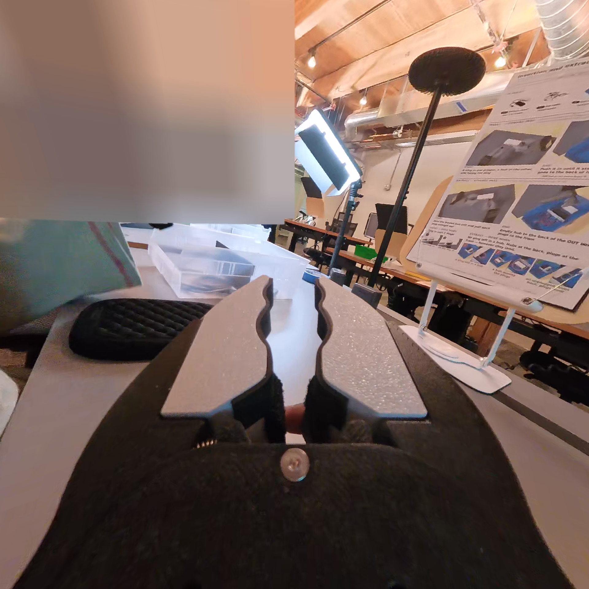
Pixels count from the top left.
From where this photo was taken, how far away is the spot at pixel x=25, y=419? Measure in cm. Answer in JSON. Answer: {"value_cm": 17.7}
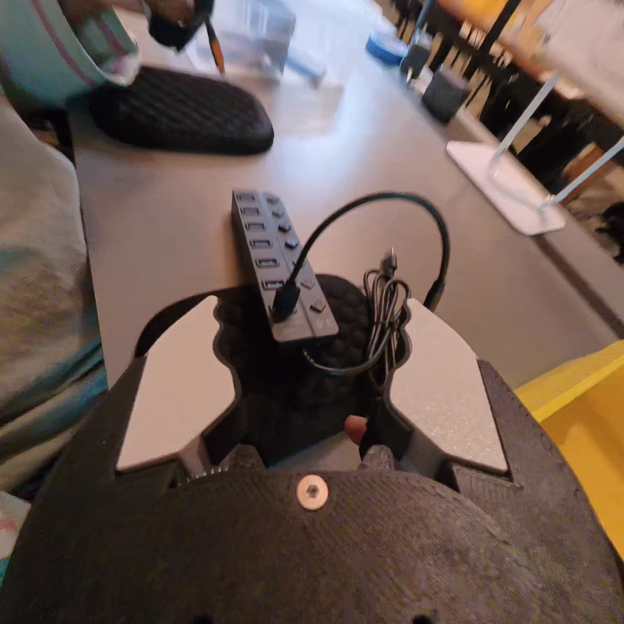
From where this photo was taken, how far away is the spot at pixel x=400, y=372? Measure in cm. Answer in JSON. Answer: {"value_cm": 8.1}
